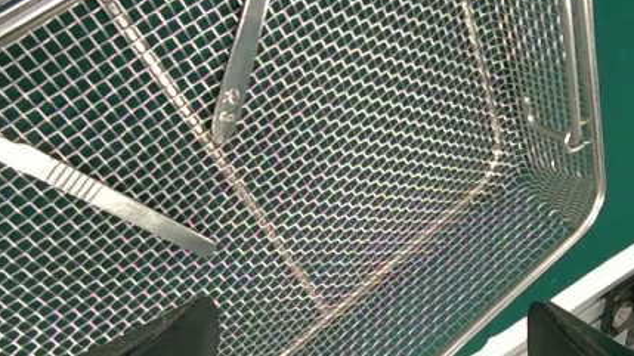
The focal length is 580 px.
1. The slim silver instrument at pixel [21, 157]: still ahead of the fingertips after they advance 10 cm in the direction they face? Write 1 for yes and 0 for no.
0
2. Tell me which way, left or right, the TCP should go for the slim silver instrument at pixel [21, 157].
Left.
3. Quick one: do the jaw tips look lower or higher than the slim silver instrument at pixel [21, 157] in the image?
Lower.
